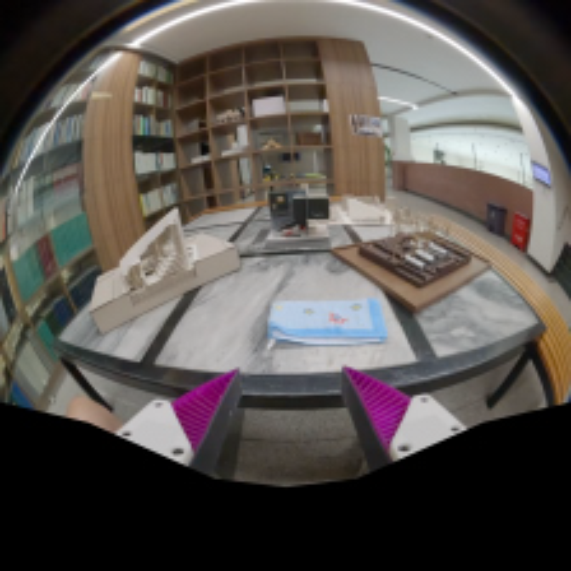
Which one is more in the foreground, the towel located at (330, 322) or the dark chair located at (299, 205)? The towel
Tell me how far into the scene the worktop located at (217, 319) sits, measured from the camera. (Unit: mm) 533 mm
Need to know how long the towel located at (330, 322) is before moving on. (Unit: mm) 250 mm
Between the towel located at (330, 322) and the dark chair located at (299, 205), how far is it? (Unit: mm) 613 mm
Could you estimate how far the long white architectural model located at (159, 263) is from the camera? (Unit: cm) 65.6 cm
